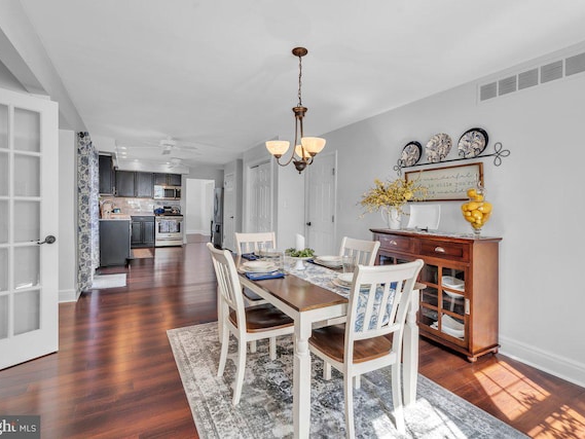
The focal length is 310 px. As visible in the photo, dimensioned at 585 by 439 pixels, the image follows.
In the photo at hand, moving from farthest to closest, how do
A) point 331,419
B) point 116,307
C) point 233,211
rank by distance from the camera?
1. point 233,211
2. point 116,307
3. point 331,419

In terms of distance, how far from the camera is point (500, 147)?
267 cm

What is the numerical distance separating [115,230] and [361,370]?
6079mm

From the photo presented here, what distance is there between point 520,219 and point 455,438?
5.84 feet

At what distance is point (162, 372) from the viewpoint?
7.51 ft

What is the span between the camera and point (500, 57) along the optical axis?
2.45 meters

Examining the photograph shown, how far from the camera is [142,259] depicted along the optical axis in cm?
701

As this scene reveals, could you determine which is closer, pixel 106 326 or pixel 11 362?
pixel 11 362

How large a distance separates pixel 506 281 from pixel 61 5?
381 centimetres

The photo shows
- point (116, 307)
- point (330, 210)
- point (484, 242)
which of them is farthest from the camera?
point (330, 210)

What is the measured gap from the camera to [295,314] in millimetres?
1552

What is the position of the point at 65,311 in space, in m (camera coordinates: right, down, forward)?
(-2.59, 1.04, 3.60)

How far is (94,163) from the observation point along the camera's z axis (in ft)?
17.6

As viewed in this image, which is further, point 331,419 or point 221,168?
point 221,168

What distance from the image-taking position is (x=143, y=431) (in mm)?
1685

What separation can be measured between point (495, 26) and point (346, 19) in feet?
3.27

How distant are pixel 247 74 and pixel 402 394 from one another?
9.35 ft

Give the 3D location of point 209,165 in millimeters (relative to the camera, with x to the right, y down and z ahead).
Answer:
(-2375, -1558, 8968)

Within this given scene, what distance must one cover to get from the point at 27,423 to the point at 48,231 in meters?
1.37

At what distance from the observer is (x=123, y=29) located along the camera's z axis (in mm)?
2206

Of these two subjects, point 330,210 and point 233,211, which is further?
point 233,211

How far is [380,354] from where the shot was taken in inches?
65.1

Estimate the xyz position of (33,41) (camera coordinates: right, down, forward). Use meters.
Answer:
(-1.81, -1.24, 2.21)
